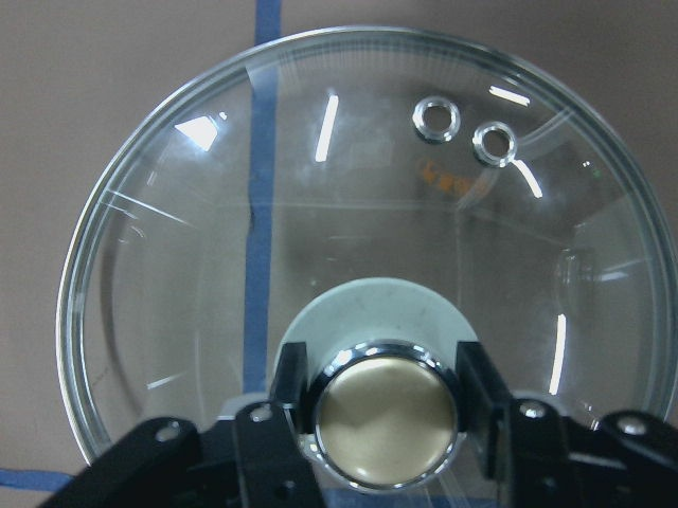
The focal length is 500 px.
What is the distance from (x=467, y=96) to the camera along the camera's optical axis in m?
0.194

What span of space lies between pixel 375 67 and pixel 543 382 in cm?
15.0

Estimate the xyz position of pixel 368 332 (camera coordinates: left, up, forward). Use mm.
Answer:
(-6, -24, 148)

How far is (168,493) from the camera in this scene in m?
0.098

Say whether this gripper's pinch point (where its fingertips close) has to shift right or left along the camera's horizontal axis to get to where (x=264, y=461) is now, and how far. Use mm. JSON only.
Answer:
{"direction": "left", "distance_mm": 26}

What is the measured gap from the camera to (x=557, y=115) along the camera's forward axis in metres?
0.195

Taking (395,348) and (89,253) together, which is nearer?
(395,348)

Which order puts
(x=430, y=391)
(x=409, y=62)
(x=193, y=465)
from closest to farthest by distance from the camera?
(x=193, y=465) → (x=430, y=391) → (x=409, y=62)

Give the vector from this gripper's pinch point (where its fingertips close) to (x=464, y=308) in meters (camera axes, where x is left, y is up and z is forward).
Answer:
(-0.038, 0.015, 0.051)

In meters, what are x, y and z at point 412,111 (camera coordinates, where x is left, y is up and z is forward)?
(-0.026, 0.055, 0.195)

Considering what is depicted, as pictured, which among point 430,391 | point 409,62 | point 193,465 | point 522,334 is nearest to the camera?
point 193,465

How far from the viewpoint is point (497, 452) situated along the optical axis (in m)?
0.116

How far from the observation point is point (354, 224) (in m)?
0.205

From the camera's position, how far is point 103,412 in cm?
21.7

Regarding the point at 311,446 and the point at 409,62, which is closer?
the point at 311,446

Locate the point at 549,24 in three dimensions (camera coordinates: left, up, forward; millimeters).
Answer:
(-78, 88, 191)

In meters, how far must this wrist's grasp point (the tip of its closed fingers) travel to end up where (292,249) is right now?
0.072

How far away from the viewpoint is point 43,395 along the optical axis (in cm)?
22.1

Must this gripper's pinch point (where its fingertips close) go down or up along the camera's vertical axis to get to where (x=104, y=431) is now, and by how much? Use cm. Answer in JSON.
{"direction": "down", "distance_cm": 4.0}

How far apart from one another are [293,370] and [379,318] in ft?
0.105

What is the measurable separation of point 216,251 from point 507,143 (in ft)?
0.414

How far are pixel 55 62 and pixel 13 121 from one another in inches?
1.17

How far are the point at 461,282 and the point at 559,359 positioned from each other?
0.178 feet

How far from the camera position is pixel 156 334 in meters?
0.212

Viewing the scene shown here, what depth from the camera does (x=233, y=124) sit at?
0.198m

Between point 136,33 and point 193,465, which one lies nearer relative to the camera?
point 193,465

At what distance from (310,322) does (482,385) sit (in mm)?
57
